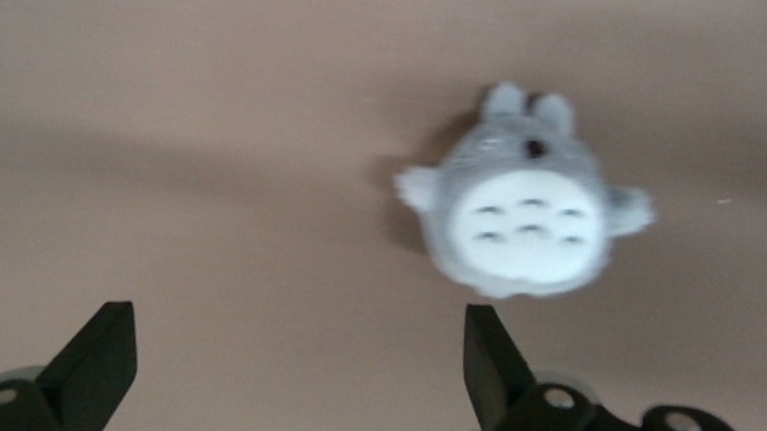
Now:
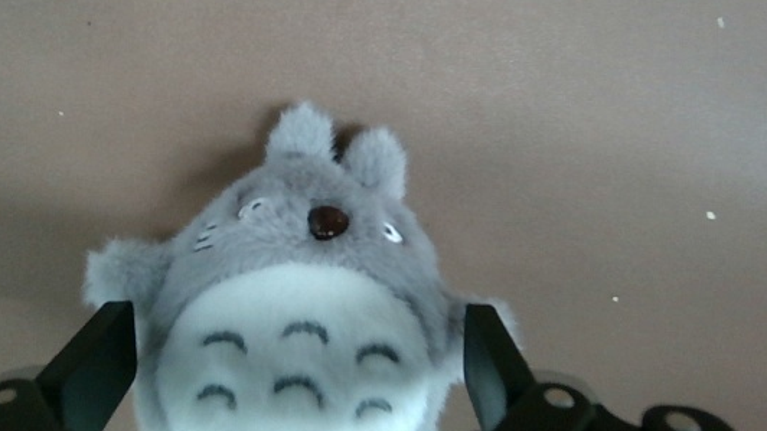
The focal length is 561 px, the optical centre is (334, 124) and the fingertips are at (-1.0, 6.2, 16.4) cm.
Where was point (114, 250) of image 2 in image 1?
[409, 171]
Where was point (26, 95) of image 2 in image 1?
[345, 92]
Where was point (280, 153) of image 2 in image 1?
[494, 113]
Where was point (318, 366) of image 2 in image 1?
[540, 220]
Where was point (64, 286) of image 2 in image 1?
[382, 193]
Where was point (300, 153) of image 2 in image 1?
[507, 112]
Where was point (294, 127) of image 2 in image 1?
[501, 97]
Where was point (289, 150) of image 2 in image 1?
[499, 111]
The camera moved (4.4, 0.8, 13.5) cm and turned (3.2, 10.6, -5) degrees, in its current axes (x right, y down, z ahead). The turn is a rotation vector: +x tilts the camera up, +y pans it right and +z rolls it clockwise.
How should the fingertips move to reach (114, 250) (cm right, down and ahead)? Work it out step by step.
Match in image 1: (409, 171)
Lens distortion: small
Corrected for the turn = (409, 171) rotated by (-3.2, -10.6, 5) degrees = (299, 204)
Shift in x = 299 − 114 = 185 px
Pixels from centre = 299 − 334 = -35 px
Depth = (focal length × move right − pixels from centre × move ahead) ÷ shift = (561 × 4.4 − (-35) × 13.5) ÷ 185 = (2468.4 − (-472.5)) ÷ 185 = 2940.9 ÷ 185 = 15.9 cm
Right of the camera = (x − centre x) × depth ÷ focal length = (114 − 334) × 15.9 ÷ 561 = -6.2 cm
Down from the camera = (y − centre y) × depth ÷ focal length = (250 − 124) × 15.9 ÷ 561 = 3.6 cm
From the fingertips = (right, down, depth) − fingertips = (-6.2, 3.6, 15.9) − (-1.0, 6.2, 16.4) = (-5.2, -2.6, -0.5) cm
Between the fingers? no
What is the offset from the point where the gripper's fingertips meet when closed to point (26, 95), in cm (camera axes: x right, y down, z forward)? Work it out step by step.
Match in image 1: (345, 92)
Lens distortion: small
Corrected for the turn = (345, 92) rotated by (-3.2, -10.6, 5) degrees = (242, 120)
Shift in x = 242 − 26 = 216 px
Pixels from centre = 242 − 334 = -92 px
Depth = (focal length × move right − pixels from centre × move ahead) ÷ shift = (561 × 4.4 − (-92) × 13.5) ÷ 216 = (2468.4 − (-1242)) ÷ 216 = 3710.4 ÷ 216 = 17.2 cm
Right of the camera = (x − centre x) × depth ÷ focal length = (26 − 334) × 17.2 ÷ 561 = -9.4 cm
Down from the camera = (y − centre y) × depth ÷ focal length = (95 − 124) × 17.2 ÷ 561 = -0.9 cm
From the fingertips = (right, down, depth) − fingertips = (-9.4, -0.9, 17.2) − (-1.0, 6.2, 16.4) = (-8.4, -7.1, 0.8) cm
Between the fingers? no
